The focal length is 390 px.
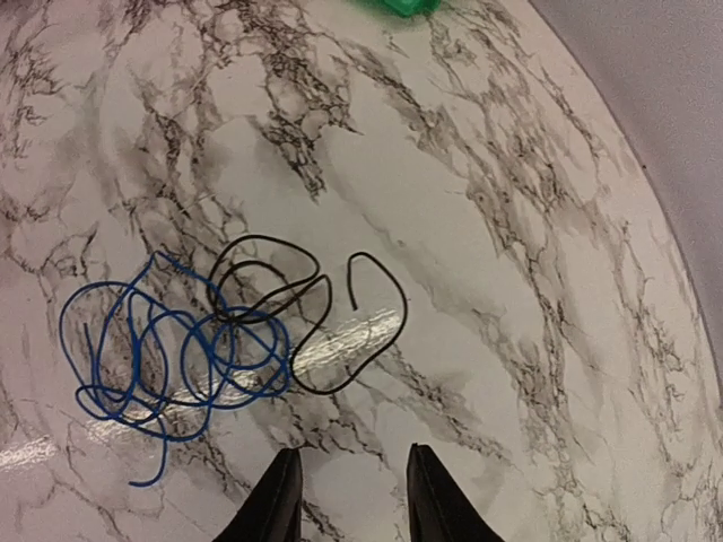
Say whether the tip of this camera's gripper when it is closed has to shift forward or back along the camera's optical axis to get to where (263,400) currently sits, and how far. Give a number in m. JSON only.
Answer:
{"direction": "forward", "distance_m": 0.097}

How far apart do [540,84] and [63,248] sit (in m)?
0.391

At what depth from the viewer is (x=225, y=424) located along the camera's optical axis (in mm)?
183

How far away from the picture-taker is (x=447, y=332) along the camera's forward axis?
0.219m

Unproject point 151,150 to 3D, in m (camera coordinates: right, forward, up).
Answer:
(-0.124, 0.212, 0.072)

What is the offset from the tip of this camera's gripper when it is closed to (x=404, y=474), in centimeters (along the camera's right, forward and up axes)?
(2.8, 10.0, -6.2)

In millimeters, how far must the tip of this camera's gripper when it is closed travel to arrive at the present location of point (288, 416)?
106

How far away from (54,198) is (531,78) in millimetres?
385

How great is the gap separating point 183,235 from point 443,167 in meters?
0.168

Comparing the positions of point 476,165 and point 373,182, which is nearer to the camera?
point 373,182

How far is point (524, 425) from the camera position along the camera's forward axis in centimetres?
21.4

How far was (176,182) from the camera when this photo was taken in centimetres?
21.0

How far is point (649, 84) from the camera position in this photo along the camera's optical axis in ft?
0.926

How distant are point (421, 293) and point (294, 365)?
0.083 meters

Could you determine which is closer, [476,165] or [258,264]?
[258,264]

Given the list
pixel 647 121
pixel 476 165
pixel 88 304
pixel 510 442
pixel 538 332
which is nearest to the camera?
pixel 88 304

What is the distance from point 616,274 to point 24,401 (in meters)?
0.416

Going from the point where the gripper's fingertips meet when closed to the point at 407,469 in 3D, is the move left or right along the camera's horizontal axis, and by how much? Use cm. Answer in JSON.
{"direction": "right", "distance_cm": 2.9}

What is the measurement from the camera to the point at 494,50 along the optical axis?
0.297 meters

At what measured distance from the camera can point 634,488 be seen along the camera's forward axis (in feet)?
0.715

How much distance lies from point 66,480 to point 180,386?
95 millimetres

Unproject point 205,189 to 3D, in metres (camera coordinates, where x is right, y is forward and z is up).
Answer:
(-0.085, 0.213, 0.046)

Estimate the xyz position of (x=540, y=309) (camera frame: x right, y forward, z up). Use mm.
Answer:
(125, 236, -28)

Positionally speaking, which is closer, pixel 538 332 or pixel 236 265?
pixel 236 265

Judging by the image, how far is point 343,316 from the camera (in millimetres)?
210

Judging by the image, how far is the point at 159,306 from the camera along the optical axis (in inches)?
7.33

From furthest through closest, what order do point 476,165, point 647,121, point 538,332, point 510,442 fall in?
point 647,121, point 476,165, point 538,332, point 510,442
